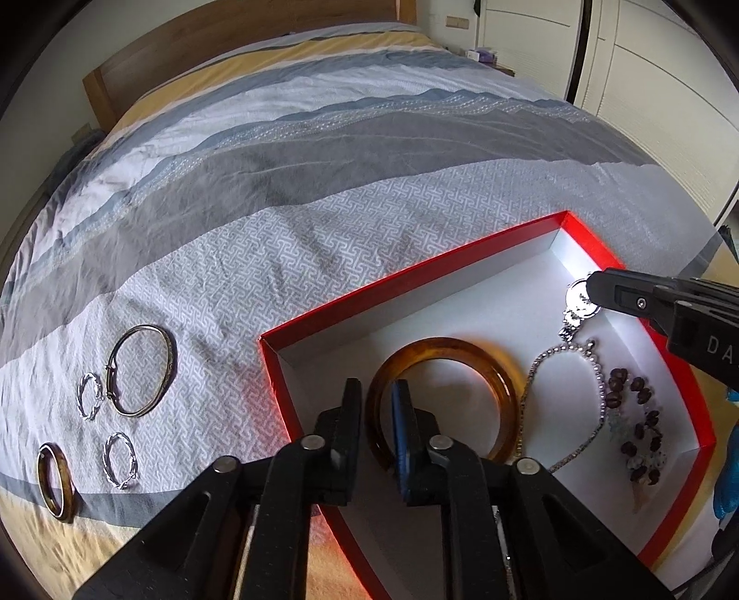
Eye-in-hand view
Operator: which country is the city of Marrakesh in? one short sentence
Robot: Marrakesh is in Morocco.
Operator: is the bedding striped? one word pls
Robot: Yes
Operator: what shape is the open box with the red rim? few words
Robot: Rectangular, open-topped
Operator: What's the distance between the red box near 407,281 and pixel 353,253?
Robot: I get 59 millimetres.
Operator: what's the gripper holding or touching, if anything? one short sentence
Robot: Its jaws are on either side of the brown ring's edge, but it's not clear whether they're touching it.
